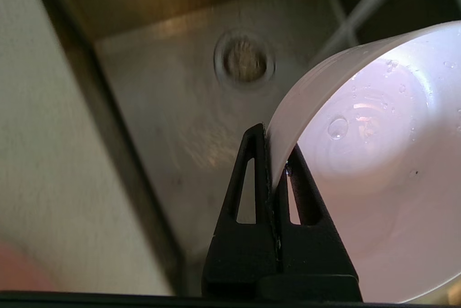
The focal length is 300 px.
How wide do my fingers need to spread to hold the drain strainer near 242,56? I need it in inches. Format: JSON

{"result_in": 4.4}

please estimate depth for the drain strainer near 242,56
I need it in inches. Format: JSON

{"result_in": 21.3}

